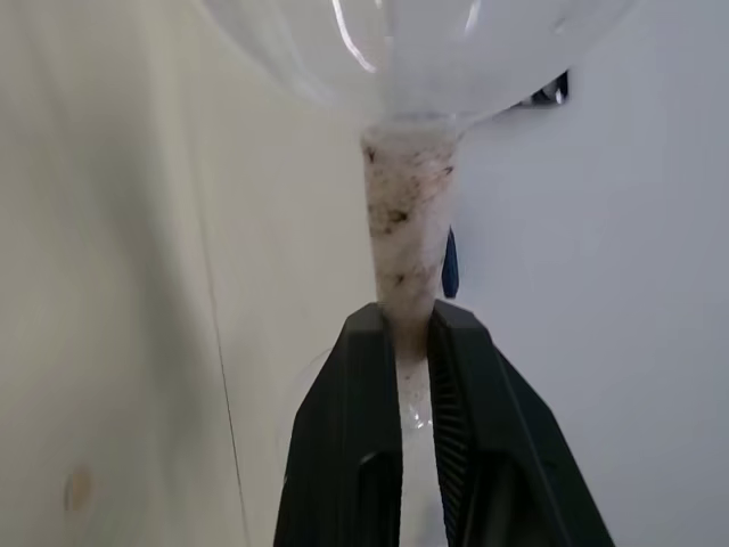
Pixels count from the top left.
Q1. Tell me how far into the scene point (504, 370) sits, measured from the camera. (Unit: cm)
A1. roughly 7.1 centimeters

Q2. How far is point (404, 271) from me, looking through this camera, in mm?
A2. roughly 84 millimeters

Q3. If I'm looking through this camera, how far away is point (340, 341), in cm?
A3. roughly 8.1 centimeters

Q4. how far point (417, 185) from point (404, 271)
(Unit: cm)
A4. roughly 1.7 centimeters

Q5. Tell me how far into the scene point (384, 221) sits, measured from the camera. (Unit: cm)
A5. roughly 8.0 centimeters

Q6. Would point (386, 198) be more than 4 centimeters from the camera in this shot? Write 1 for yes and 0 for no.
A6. 1

